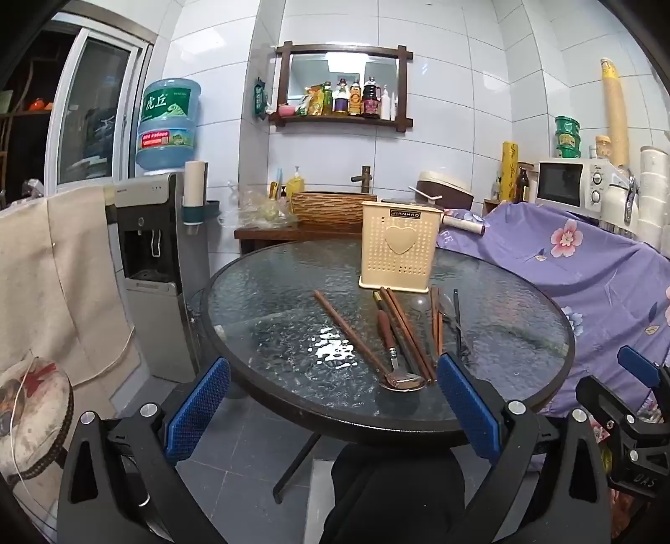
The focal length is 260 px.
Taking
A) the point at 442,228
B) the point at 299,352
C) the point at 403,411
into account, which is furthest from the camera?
the point at 442,228

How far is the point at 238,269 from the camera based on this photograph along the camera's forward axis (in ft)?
1.818

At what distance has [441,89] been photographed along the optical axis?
1.091 m

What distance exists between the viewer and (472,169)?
4.133ft

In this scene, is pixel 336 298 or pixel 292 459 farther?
pixel 292 459

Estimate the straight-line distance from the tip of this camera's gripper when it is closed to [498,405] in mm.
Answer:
86

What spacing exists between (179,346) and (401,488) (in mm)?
1045

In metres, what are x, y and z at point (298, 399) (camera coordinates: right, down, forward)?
(-0.033, 0.110, 0.218)

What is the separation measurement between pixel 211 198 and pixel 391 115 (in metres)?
0.993

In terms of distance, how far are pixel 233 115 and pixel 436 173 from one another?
980 millimetres

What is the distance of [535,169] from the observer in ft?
3.117

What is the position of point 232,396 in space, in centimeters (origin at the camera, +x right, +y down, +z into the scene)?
(-46.1, 51.9, 101.1)

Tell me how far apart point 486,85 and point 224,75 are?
1488mm

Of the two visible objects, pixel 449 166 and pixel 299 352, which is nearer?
pixel 299 352

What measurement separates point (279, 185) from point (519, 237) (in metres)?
1.207

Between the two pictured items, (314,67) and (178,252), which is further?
(314,67)

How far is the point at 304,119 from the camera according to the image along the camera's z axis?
1.151m

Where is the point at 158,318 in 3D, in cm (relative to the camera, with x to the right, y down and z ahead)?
(-74.1, 15.5, 88.8)

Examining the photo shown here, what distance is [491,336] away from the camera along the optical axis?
32.5 cm

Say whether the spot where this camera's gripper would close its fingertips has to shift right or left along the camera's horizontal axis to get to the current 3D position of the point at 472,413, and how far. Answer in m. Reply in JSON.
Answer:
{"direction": "right", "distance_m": 0.046}

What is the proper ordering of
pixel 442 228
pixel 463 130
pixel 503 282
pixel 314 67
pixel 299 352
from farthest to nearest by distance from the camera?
pixel 463 130, pixel 314 67, pixel 442 228, pixel 503 282, pixel 299 352

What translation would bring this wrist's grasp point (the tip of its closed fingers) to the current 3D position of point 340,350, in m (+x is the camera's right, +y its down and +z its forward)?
(0.007, 0.048, 0.167)

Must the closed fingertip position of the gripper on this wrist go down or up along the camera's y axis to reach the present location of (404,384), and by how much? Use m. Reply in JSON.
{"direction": "down", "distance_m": 0.062}

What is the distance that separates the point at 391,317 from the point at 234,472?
2.648 ft

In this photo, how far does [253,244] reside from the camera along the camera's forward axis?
3.578 ft

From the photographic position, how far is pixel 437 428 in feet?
0.596

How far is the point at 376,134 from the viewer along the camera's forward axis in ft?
4.044
